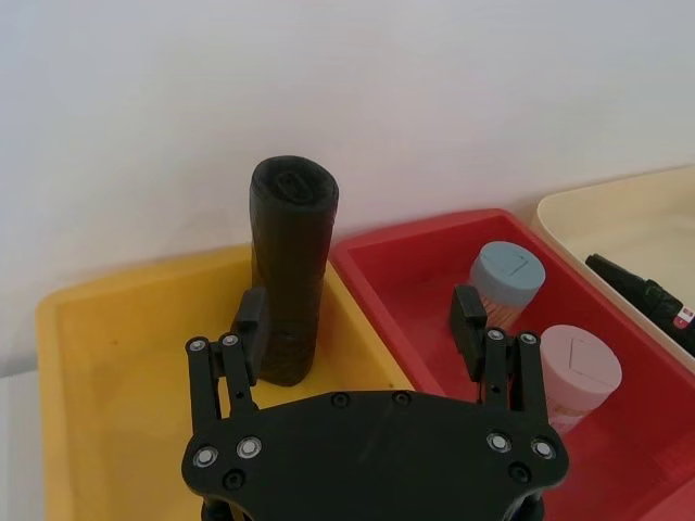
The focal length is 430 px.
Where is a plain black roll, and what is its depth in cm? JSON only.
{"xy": [290, 271], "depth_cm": 22.9}
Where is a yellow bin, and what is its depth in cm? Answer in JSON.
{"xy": [99, 358], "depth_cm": 29.1}
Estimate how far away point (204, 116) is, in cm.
23.7
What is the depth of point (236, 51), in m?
0.22
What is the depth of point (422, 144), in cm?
32.1
